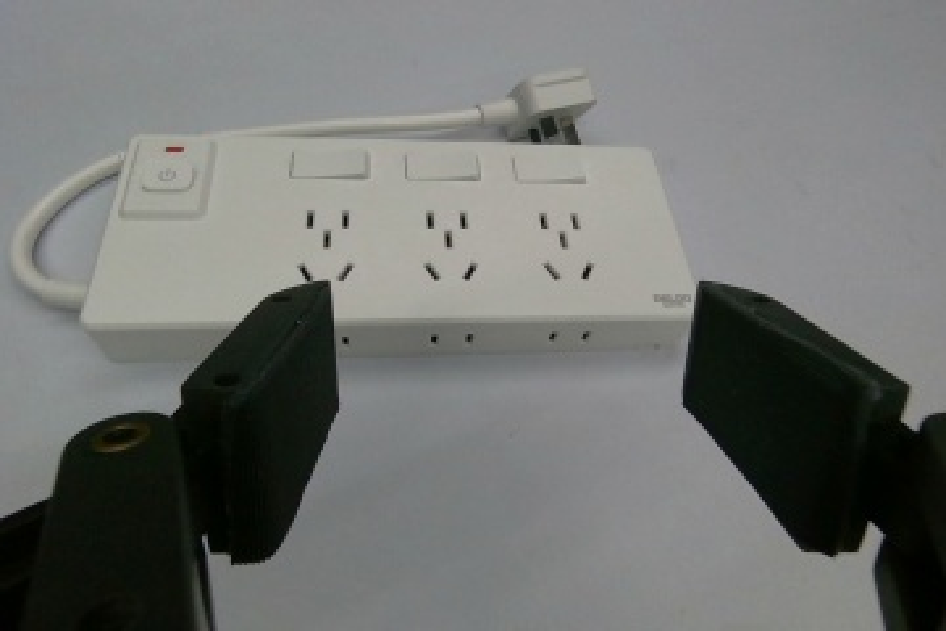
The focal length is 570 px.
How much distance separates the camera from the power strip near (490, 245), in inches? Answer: It's about 8.4 in away.
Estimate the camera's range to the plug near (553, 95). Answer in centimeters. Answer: Approximately 24.5 cm.
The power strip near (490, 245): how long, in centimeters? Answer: That's around 21.0 cm.
